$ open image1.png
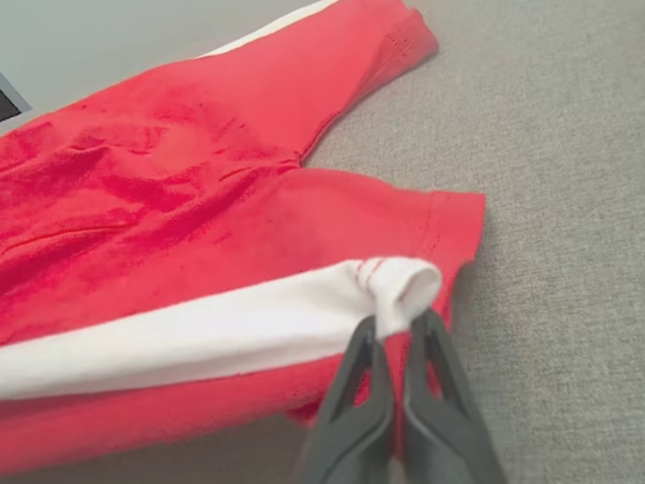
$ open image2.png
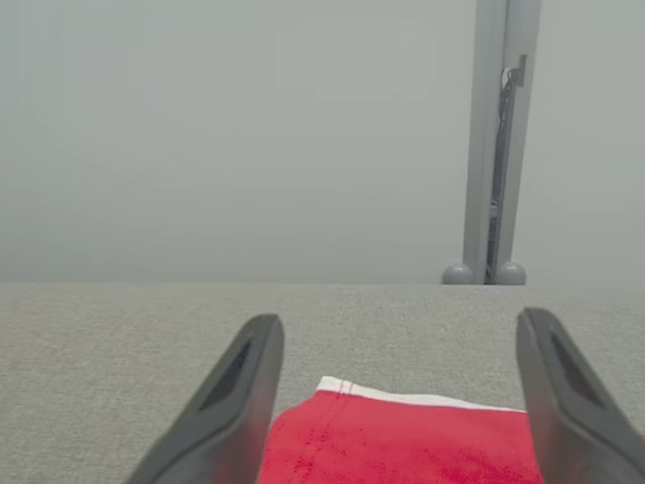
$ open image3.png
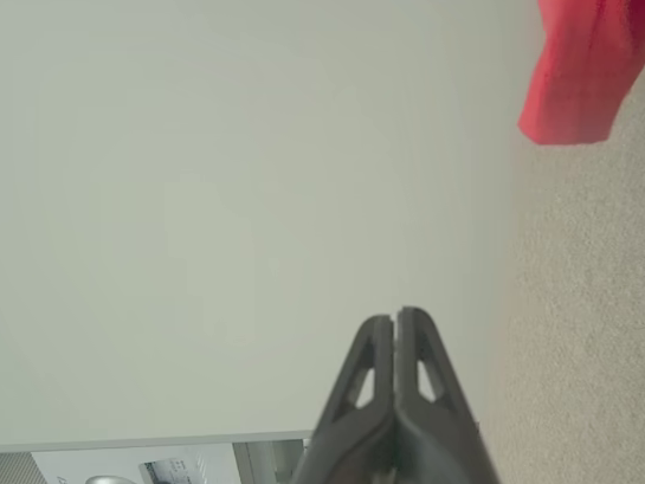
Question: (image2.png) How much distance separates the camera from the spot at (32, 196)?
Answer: The spot at (32, 196) sits about 31.3 inches away.

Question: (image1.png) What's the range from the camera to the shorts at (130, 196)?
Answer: Its depth is about 11.3 inches.

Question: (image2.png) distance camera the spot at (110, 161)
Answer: Looks like 30.0 inches.

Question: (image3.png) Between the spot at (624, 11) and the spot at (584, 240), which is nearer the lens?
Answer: The spot at (624, 11) is closest.

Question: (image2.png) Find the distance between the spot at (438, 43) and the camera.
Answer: Somewhere near 25.8 inches.

